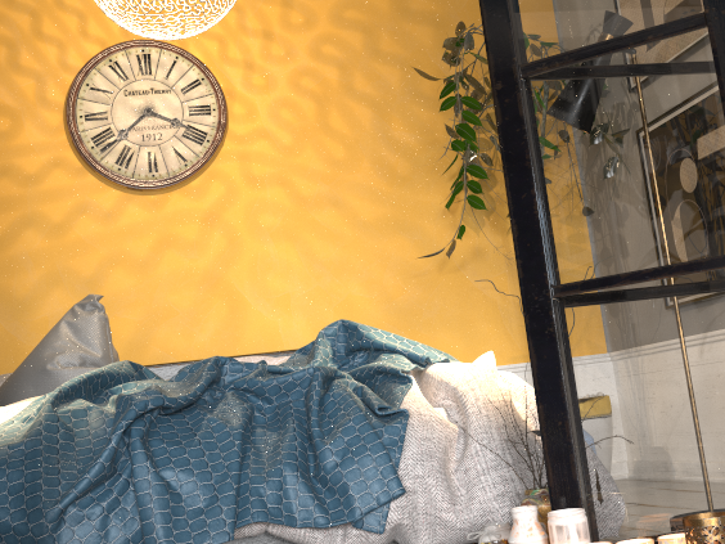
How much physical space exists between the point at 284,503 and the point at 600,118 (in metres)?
1.24

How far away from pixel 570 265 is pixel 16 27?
11.4ft

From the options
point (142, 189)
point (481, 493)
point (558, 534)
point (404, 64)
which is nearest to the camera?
point (558, 534)

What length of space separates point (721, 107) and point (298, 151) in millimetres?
3148

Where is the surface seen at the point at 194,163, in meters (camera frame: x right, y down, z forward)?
(-0.78, -0.50, 5.29)

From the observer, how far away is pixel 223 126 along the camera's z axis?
5339mm

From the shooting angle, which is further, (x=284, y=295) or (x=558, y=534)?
(x=284, y=295)

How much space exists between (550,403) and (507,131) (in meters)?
0.67

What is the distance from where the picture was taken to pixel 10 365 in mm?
5044

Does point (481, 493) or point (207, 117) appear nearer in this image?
point (481, 493)

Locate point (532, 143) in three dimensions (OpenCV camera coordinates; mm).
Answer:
(419, -316, 2767)

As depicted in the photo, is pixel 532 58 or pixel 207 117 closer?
pixel 532 58

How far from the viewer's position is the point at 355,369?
11.3 ft

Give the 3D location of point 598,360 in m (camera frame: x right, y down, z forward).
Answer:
(0.55, 0.21, 2.65)

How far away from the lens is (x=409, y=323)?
214 inches

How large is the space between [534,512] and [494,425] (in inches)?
19.9

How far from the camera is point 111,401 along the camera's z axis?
3.22m

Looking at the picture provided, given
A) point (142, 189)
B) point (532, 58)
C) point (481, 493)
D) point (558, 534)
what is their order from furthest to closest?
point (142, 189) > point (481, 493) > point (532, 58) > point (558, 534)

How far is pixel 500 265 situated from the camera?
18.3 feet

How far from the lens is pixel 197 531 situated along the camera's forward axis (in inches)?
112

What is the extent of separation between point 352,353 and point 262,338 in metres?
1.67

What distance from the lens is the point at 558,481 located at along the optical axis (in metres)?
2.68

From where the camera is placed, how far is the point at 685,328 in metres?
2.54
